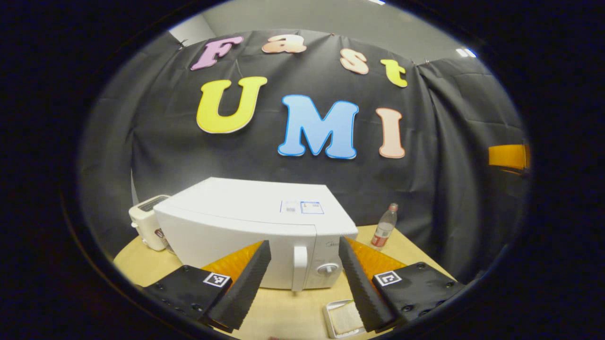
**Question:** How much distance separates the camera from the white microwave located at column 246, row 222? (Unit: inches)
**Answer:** The depth of the white microwave located at column 246, row 222 is 9.7 inches.

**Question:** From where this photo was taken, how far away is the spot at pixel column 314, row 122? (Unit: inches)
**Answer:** The distance between the lens and the spot at pixel column 314, row 122 is 25.6 inches.

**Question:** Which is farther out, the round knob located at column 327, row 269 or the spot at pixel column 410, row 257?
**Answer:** For the round knob located at column 327, row 269 versus the spot at pixel column 410, row 257, the deeper object is the spot at pixel column 410, row 257.

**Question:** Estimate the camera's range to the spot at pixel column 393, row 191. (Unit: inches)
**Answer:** The camera sees the spot at pixel column 393, row 191 at a depth of 28.0 inches.

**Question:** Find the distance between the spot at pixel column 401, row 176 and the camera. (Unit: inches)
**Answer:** The scene depth at the spot at pixel column 401, row 176 is 27.8 inches.

